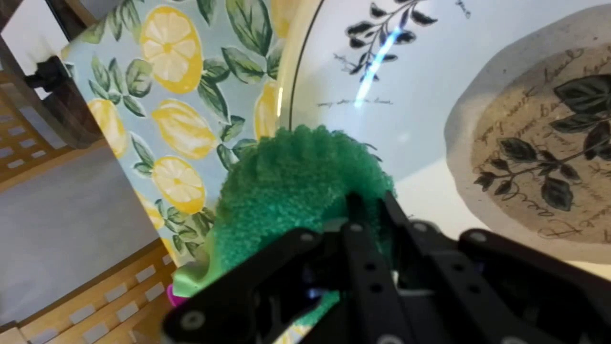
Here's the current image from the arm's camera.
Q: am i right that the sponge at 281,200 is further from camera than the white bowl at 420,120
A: no
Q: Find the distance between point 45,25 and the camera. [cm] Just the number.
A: 88.6
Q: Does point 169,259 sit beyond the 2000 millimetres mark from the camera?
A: no
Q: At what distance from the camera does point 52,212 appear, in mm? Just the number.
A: 1207
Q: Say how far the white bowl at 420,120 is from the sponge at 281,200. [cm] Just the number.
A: 12.7
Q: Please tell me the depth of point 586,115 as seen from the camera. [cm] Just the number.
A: 19.0
